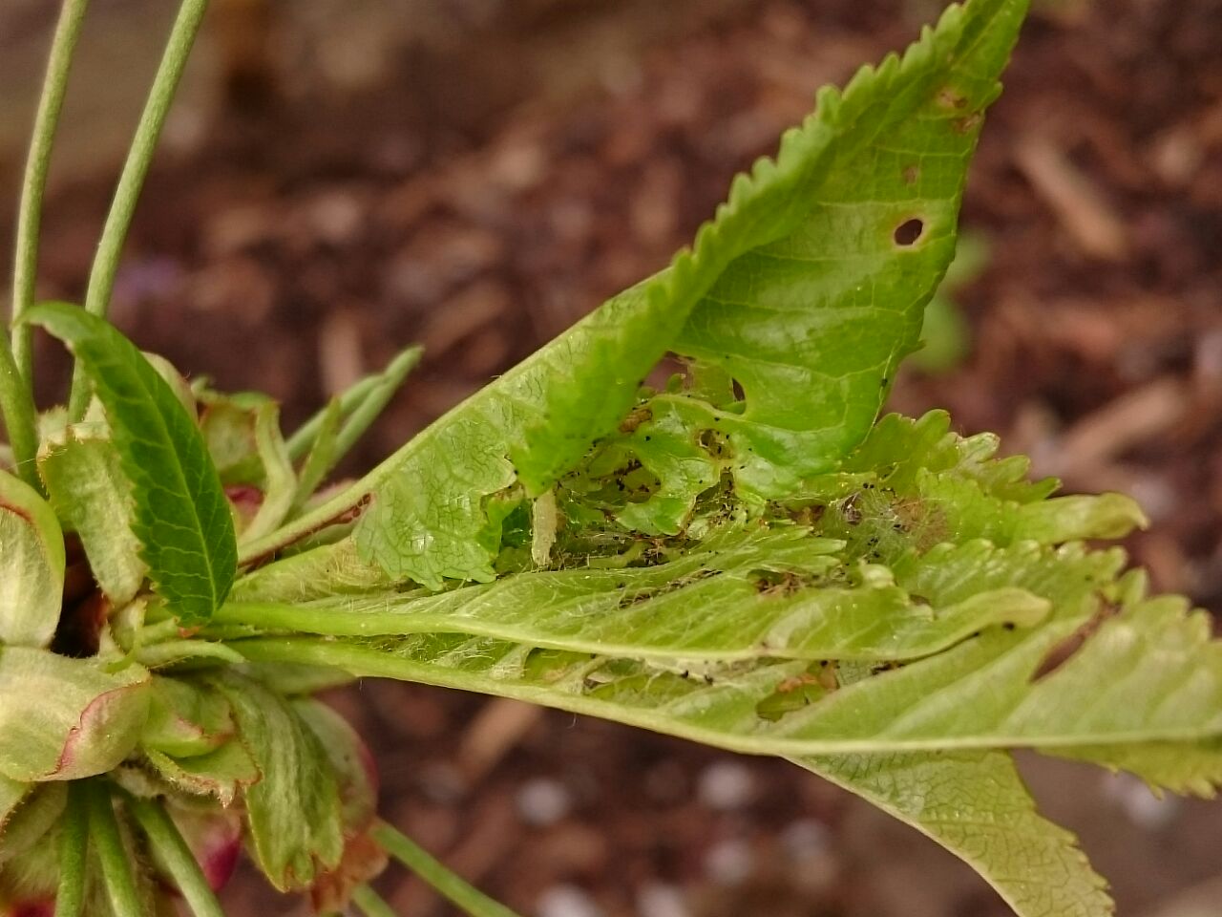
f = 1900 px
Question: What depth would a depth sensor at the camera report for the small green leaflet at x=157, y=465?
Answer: 113 millimeters

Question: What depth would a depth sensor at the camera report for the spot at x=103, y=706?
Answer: 121 millimeters

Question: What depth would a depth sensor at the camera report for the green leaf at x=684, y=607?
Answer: 117 millimeters

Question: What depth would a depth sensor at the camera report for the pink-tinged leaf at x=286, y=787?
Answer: 129 millimeters

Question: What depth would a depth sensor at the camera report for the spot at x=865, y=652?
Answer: 111 millimeters

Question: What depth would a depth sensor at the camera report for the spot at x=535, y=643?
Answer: 117 millimeters

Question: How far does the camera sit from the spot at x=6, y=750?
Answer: 123 millimeters

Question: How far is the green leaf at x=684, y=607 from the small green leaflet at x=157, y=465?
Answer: 33 millimeters

